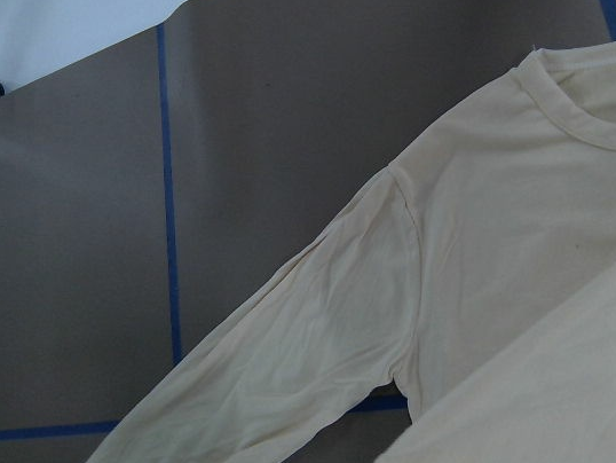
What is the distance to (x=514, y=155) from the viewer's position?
1.223 feet

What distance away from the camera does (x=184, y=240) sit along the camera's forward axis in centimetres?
50.0

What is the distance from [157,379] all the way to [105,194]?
201 millimetres

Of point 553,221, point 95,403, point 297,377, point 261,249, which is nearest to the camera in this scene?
point 553,221

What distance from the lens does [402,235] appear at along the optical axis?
1.321ft

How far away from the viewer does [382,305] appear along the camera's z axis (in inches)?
15.74

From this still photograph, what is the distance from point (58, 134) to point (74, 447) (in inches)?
13.18

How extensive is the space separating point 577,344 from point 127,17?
0.716 meters

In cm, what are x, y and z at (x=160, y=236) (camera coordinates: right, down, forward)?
(-14.1, 0.5, 51.4)

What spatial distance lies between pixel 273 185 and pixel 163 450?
0.249 m

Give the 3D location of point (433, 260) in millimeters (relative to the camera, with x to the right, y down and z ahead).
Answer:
(92, 22, 387)

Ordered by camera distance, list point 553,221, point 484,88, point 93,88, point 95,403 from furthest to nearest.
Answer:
point 93,88
point 95,403
point 484,88
point 553,221

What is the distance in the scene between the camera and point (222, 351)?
1.495 feet

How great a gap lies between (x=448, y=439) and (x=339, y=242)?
24.0 centimetres

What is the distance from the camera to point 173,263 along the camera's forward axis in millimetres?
502

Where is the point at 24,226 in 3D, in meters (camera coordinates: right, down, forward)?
(-0.319, -0.006, 0.610)

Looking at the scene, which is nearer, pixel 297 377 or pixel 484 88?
pixel 484 88

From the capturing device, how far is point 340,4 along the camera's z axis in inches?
18.32

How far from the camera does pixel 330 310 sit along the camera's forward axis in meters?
0.419

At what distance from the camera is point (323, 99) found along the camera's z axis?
1.498ft

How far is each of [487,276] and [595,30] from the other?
0.190 metres

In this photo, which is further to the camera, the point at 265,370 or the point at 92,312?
the point at 92,312
